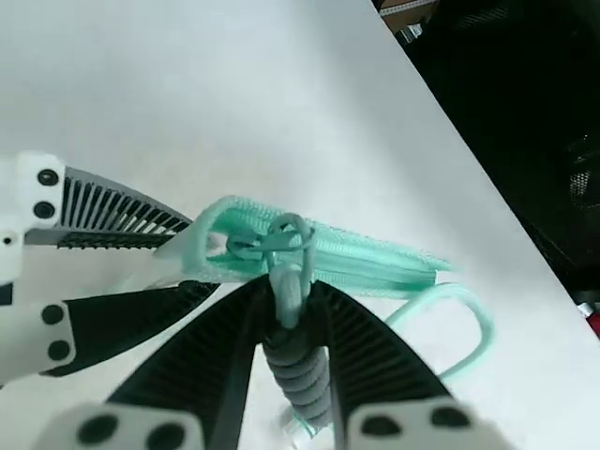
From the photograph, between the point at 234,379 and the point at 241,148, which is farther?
the point at 241,148

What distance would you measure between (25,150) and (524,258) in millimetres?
475

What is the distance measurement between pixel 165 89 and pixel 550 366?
45.6 cm

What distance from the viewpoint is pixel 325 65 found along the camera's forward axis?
17.42 inches

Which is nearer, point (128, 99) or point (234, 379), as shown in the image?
point (234, 379)

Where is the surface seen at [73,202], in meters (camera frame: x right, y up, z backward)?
(-0.079, 0.008, -0.143)

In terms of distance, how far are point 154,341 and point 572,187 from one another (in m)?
0.47

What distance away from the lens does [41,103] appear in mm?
330

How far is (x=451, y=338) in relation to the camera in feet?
1.30

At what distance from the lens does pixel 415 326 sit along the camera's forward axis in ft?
1.27

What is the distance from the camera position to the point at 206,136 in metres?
0.37

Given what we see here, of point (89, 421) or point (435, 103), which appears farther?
point (435, 103)

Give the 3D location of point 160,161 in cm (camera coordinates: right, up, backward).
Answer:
(-12.2, 5.3, -35.0)

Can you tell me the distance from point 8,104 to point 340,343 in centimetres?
34.3

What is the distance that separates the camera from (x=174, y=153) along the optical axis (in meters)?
0.36

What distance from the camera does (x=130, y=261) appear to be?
1.044ft

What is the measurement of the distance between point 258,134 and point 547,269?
1.130ft

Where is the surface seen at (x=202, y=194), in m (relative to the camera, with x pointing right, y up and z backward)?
(-0.089, 0.026, -0.355)

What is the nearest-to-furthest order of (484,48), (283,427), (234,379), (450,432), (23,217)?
1. (450,432)
2. (234,379)
3. (23,217)
4. (283,427)
5. (484,48)

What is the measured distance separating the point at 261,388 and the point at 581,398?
0.34m

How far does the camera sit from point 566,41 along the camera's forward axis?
429 millimetres

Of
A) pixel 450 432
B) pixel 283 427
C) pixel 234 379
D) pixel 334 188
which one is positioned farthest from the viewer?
pixel 334 188

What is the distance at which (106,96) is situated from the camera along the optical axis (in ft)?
1.15
